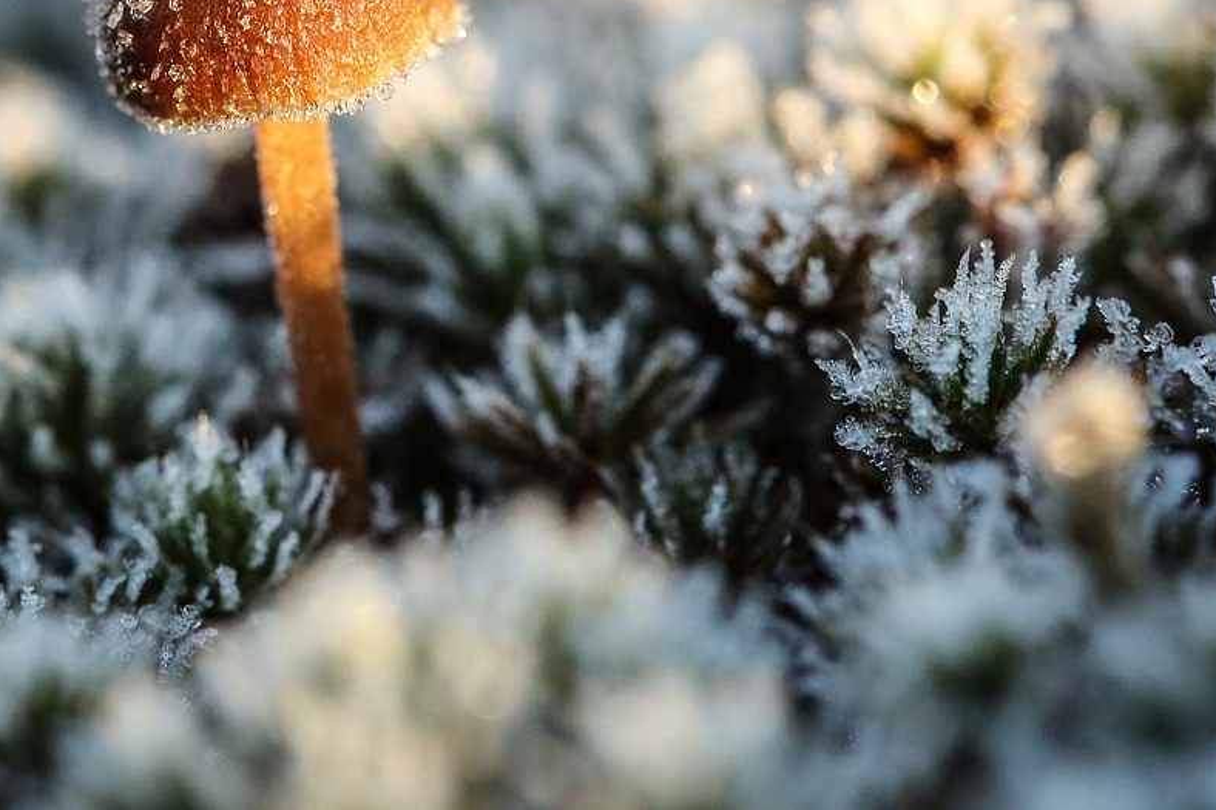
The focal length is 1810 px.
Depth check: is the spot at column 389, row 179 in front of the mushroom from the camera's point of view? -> No
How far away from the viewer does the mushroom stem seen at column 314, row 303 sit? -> Approximately 8 cm
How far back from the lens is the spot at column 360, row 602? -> Approximately 6 cm
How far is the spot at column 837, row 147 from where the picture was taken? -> Approximately 9 cm
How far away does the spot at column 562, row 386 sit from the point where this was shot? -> Approximately 8 cm
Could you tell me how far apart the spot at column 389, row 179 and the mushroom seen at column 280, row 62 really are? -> Approximately 3 cm
